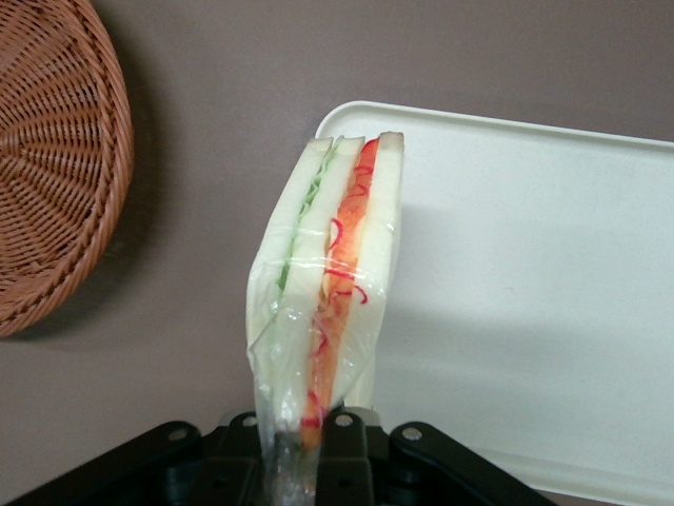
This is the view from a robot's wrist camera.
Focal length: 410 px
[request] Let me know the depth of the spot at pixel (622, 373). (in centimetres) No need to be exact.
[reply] 30 centimetres
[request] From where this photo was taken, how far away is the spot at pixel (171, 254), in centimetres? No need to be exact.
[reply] 32 centimetres
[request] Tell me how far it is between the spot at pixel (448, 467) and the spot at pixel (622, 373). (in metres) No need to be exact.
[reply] 0.28 metres
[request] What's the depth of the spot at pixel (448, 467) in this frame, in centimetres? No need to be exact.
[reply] 10 centimetres
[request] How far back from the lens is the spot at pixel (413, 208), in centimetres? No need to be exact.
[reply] 31 centimetres
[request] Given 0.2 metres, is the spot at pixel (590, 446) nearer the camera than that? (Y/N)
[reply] N
